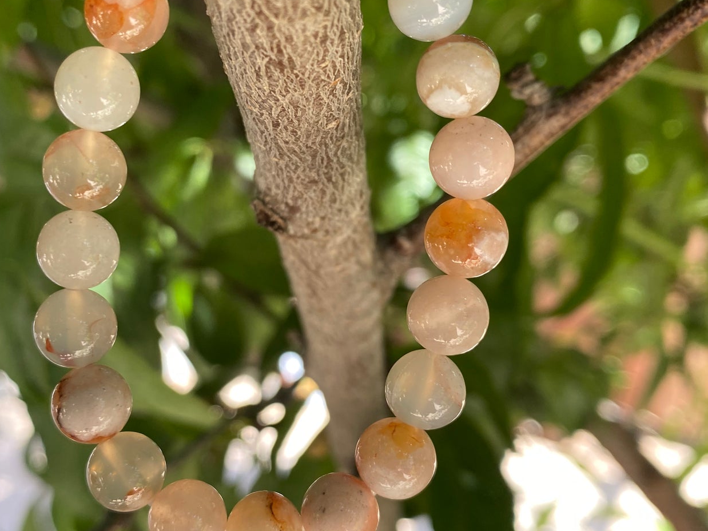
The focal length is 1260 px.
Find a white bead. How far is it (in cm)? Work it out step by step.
Position in the image: (96, 88)
Endpoints: (62, 61), (131, 115)
Size in the image = √((131 − 62)² + (115 − 61)²) = 88 px
True size ≈ 1.0 cm
Distance = focal length × true size / size in the image = 1260 × 1.0 / 88 = 14.3 cm
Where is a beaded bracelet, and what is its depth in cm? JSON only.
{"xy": [430, 307], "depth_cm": 15.2}
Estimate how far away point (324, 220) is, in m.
0.138
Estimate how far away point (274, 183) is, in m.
0.135
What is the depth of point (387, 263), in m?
0.155
